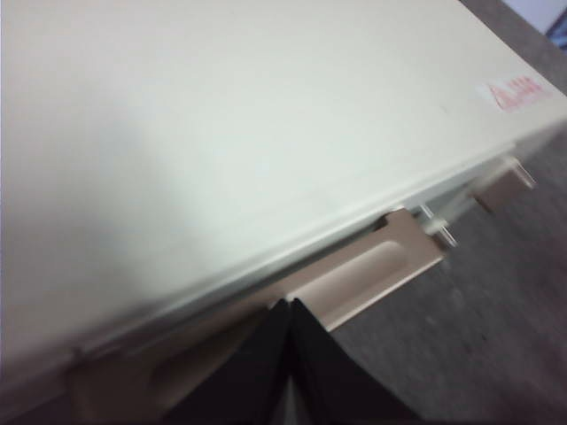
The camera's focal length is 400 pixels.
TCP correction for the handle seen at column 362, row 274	24 millimetres to the right and 1 millimetre up
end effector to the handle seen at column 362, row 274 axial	19 millimetres
